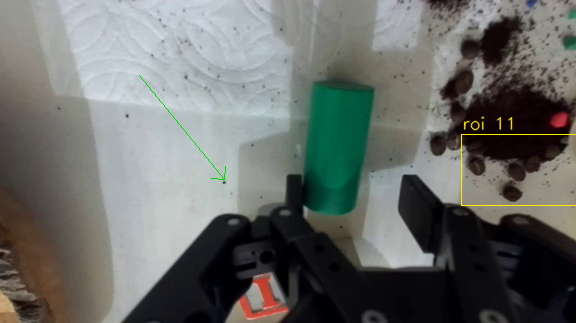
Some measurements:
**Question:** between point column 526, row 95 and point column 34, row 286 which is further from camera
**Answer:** point column 526, row 95

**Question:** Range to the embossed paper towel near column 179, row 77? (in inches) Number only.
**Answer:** 6.3

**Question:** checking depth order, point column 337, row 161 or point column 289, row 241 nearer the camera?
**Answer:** point column 289, row 241

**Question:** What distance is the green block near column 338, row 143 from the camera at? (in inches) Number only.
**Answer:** 5.6

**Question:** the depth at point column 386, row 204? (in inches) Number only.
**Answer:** 7.4

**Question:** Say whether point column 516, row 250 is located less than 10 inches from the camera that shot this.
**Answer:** yes

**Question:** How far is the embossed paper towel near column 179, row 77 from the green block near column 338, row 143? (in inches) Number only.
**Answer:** 3.3

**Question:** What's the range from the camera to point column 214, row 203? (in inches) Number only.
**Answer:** 7.3

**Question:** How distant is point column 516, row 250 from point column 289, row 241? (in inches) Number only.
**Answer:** 3.0

